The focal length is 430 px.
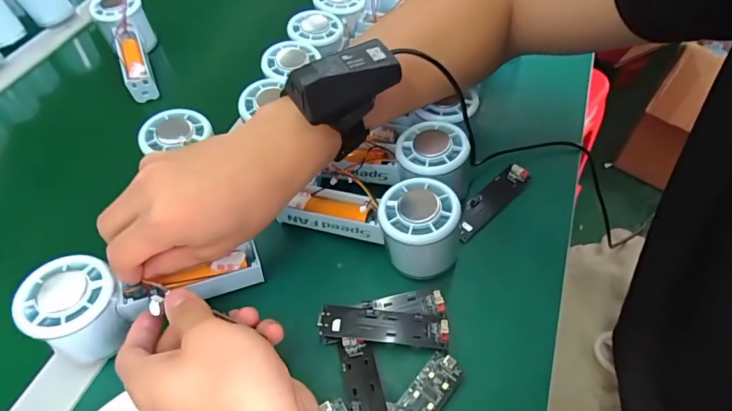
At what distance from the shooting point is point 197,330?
0.741 feet

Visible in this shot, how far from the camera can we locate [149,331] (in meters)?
0.279

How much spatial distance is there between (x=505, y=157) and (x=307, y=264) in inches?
8.20

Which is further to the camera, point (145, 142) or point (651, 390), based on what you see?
point (145, 142)

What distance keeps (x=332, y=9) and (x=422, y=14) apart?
0.561 ft

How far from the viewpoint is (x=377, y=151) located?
362 mm

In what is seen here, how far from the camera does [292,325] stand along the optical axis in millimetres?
322

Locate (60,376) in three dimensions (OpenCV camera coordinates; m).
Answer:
(-0.214, 0.120, 0.303)

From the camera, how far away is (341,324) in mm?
308

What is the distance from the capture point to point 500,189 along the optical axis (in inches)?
15.03

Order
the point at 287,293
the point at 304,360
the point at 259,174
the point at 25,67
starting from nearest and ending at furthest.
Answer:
the point at 259,174 < the point at 304,360 < the point at 287,293 < the point at 25,67

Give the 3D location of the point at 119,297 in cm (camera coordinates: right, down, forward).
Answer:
(-16.7, 6.3, 29.5)

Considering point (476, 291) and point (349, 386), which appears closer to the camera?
point (349, 386)

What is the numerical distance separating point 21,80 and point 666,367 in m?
0.733

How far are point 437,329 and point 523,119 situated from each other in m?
0.287

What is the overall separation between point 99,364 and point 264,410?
0.180 meters

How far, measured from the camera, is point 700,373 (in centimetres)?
25.2

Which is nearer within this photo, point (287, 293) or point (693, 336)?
point (693, 336)

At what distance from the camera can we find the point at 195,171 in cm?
26.0

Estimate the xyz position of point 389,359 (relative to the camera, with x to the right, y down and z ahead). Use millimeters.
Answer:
(17, 108, 305)

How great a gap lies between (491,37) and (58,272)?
1.160ft

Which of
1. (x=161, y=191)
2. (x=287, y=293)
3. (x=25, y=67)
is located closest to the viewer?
(x=161, y=191)

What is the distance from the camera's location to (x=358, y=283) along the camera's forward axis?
0.341m
